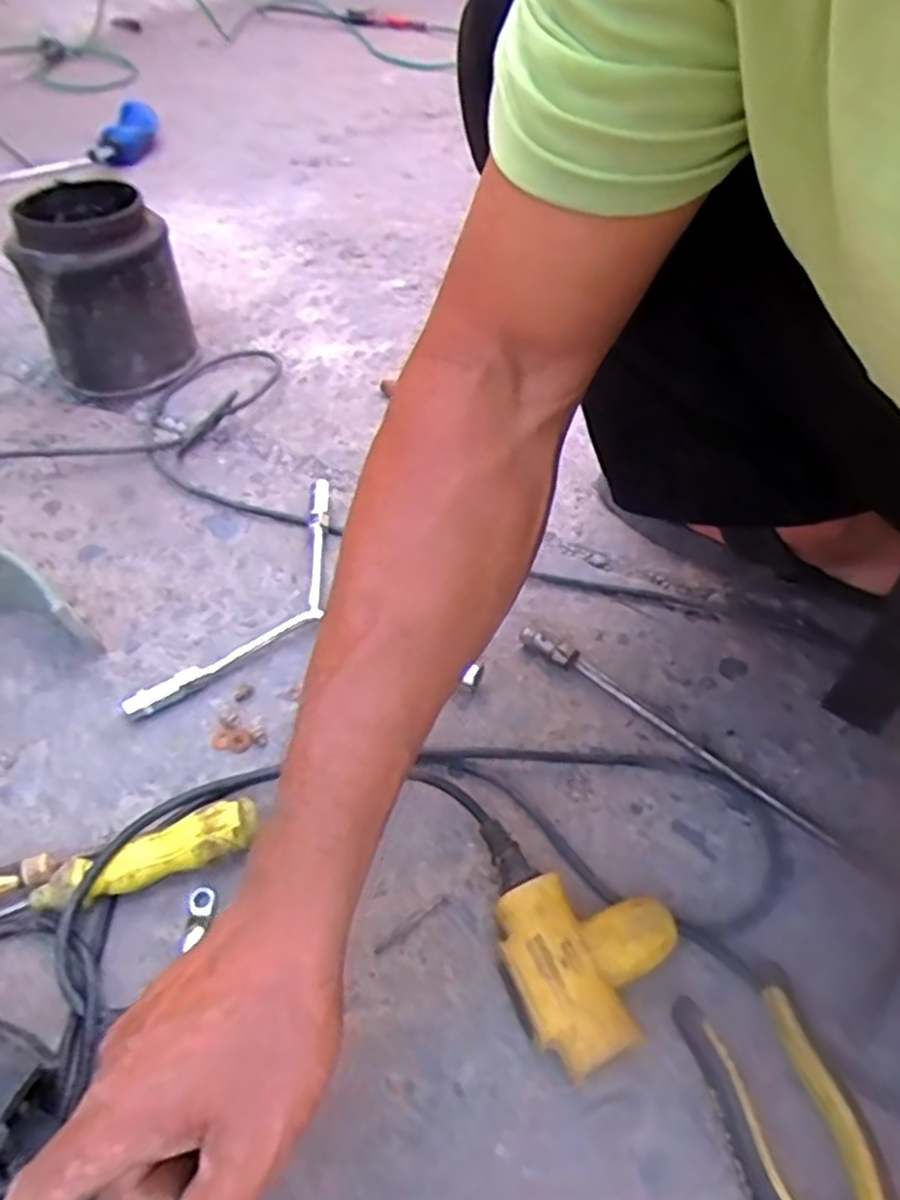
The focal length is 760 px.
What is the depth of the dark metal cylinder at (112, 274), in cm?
74.4
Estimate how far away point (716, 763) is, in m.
0.484
